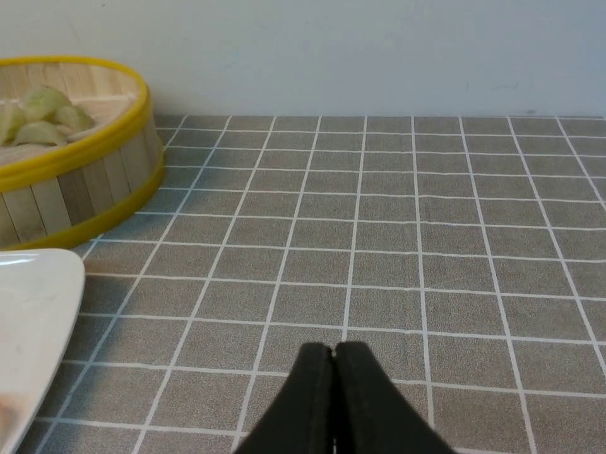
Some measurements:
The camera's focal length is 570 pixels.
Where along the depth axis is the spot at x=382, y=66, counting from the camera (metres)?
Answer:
Its depth is about 0.568 m.
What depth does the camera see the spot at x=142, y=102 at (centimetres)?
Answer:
Somewhere near 46.0 cm.
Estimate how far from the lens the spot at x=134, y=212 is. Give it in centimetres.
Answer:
It's about 45.3 cm away.
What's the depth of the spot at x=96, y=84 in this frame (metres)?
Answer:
Roughly 0.559 m.
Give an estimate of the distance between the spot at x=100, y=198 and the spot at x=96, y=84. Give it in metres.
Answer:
Somewhere around 0.186 m.
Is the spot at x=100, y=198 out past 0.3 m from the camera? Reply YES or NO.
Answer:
YES
